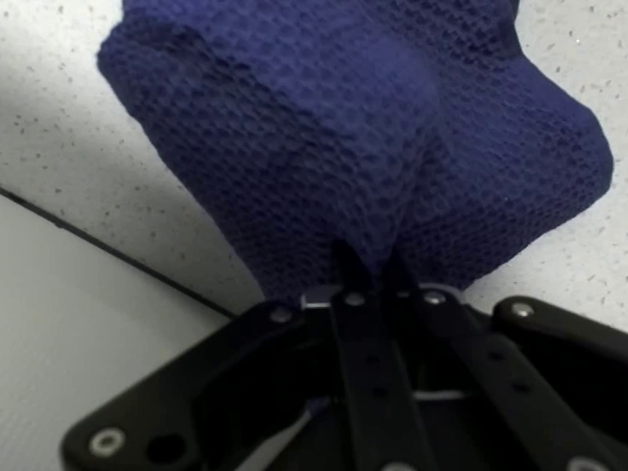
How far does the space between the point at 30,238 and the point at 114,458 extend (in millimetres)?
206

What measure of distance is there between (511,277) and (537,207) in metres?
0.139

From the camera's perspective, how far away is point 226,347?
0.354ft

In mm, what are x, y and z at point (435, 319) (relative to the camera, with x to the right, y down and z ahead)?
(26, 18, 116)

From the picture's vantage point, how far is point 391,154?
0.138m

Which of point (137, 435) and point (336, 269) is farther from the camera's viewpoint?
point (336, 269)

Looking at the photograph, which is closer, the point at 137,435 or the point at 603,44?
the point at 137,435

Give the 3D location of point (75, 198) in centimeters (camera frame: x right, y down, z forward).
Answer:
(-12.4, -1.9, 26.5)

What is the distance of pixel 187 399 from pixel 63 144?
0.669 ft

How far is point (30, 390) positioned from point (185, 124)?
0.409ft

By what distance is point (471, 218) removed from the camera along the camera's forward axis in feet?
0.522

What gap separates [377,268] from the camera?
0.489 ft

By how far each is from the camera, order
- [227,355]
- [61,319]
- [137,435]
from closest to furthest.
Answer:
[137,435] → [227,355] → [61,319]

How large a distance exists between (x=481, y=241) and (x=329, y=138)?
0.198 feet

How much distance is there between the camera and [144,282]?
0.278m

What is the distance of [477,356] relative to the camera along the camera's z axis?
100 mm

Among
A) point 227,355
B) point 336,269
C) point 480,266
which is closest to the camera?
point 227,355

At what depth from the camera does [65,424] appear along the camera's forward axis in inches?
7.54

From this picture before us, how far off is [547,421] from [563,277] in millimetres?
234

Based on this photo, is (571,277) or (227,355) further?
(571,277)

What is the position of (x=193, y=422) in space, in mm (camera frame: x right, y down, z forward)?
(-20, 31, 88)

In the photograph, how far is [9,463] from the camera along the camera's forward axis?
0.169 m

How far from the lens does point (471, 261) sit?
16.9 centimetres
